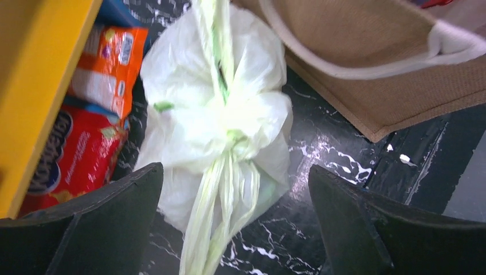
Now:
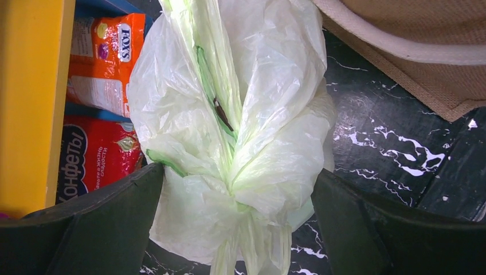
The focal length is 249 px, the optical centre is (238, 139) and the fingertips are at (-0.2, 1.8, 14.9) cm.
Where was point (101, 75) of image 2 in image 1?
[100, 71]
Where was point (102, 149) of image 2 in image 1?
[85, 135]
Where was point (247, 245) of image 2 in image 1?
[225, 179]
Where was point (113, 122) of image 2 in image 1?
[99, 115]
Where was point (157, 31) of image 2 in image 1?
[173, 28]
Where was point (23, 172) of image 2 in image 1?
[14, 132]
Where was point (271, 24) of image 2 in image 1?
[254, 33]
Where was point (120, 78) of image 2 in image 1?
[116, 76]
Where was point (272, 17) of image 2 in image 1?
[255, 30]
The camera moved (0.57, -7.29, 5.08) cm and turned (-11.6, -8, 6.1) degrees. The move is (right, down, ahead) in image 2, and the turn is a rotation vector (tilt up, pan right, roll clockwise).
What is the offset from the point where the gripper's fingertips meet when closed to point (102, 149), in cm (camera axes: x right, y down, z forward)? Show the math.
Same point in image 1: (85, 135)
Lens distortion: small
Corrected for the turn = (85, 135) rotated by (11.6, 8, -6.1) degrees = (125, 100)
Parallax in y = 100 - 149 = -49 px
Pixels from centre = 100 - 139 = -39 px
Depth = (focal length * move down - pixels from centre * move ahead) / parallax = (249 * (-7.29) - (-39) * 5.08) / (-49) = (-1815.21 - (-198.12)) / (-49) = -1617.09 / (-49) = 33.0 cm
Right of the camera = (x - centre x) * depth / focal length = (102 - 238) * 33.0 / 249 = -18.0 cm
Down from the camera = (y - centre y) * depth / focal length = (149 - 139) * 33.0 / 249 = 1.3 cm
Offset = (right, down, depth) - fingertips = (-18.0, 1.3, 33.0) - (-0.2, 1.8, 14.9) = (-17.8, -0.5, 18.1) cm
Is that point where the fingertips would close? no
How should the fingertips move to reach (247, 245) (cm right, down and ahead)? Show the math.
Same point in image 1: (225, 179)
Lens distortion: small
Corrected for the turn = (225, 179) rotated by (11.6, 8, -6.1) degrees = (261, 128)
Parallax in y = 128 - 245 = -117 px
Pixels from centre = 128 - 139 = -11 px
Depth = (focal length * move down - pixels from centre * move ahead) / parallax = (249 * (-7.29) - (-11) * 5.08) / (-117) = (-1815.21 - (-55.88)) / (-117) = -1759.33 / (-117) = 15.0 cm
Right of the camera = (x - centre x) * depth / focal length = (247 - 238) * 15.0 / 249 = 0.5 cm
Down from the camera = (y - centre y) * depth / focal length = (245 - 139) * 15.0 / 249 = 6.4 cm
Offset = (right, down, depth) - fingertips = (0.5, 6.4, 15.0) - (-0.2, 1.8, 14.9) = (0.7, 4.6, 0.1) cm
Is that point where the fingertips would close? no
